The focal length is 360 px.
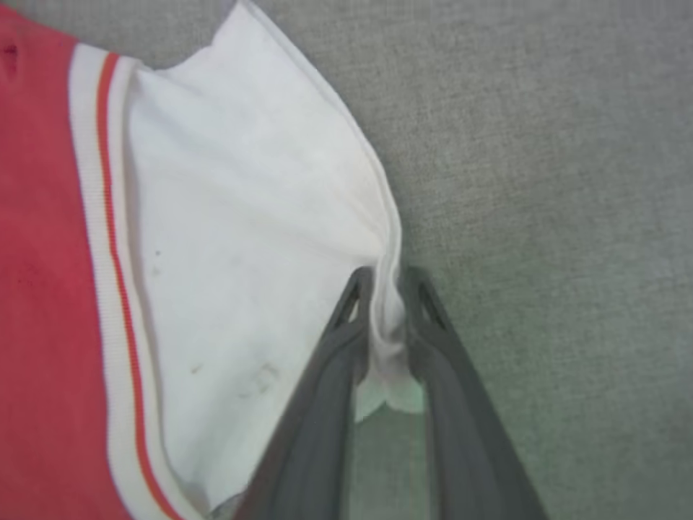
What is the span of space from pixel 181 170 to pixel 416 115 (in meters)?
0.079

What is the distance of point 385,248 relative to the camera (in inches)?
4.18

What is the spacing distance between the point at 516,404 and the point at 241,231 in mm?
101

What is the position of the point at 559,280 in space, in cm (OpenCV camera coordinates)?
(6.4, 0.6, 9.9)

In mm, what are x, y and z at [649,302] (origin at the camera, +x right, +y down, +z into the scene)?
(90, 13, 94)

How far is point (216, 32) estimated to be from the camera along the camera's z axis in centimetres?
12.5

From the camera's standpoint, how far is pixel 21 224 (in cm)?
12.3

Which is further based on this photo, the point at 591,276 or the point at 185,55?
the point at 185,55

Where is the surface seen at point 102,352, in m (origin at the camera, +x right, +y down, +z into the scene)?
(-0.076, 0.029, 0.117)

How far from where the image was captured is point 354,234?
110 mm

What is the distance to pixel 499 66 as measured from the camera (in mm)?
109

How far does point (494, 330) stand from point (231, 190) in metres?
0.093

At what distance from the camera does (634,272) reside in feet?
0.313

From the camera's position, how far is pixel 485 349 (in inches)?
4.01

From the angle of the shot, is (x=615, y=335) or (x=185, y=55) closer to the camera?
(x=615, y=335)

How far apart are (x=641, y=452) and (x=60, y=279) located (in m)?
0.190

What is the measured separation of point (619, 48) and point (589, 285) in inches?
3.13

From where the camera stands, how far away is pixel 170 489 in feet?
0.375

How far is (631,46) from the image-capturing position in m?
0.102

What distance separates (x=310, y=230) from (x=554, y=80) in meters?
0.093
